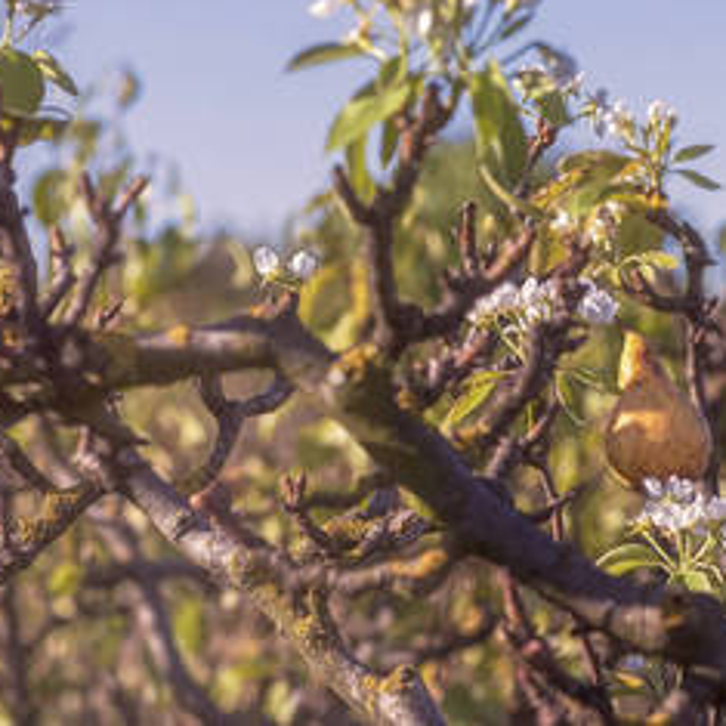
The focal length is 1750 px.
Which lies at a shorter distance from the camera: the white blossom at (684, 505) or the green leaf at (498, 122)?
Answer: the green leaf
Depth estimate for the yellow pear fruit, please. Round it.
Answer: 92 centimeters
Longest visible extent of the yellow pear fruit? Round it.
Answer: 8 centimeters
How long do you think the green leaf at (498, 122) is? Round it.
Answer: 5 centimeters
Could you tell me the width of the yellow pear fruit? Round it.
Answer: 5 centimeters
